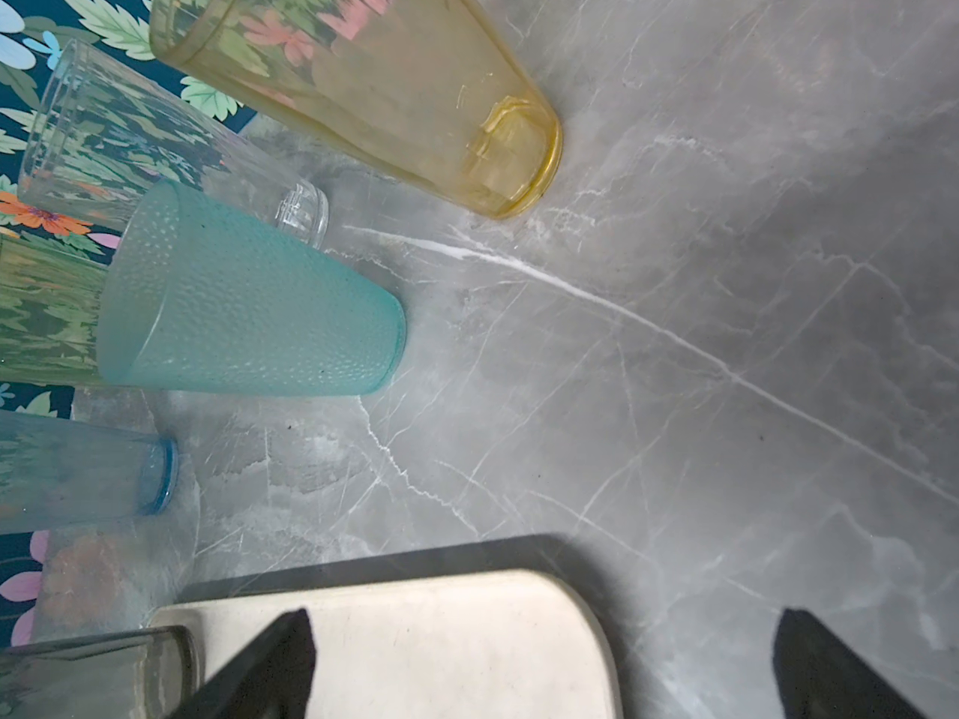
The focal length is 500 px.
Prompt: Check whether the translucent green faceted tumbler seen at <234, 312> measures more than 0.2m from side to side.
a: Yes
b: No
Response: b: No

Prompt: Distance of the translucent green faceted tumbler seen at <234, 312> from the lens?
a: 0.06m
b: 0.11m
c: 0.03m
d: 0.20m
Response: d: 0.20m

